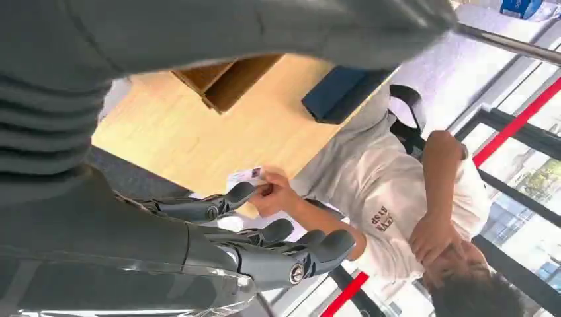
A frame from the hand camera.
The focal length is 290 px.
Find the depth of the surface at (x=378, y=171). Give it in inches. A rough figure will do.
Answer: 35in
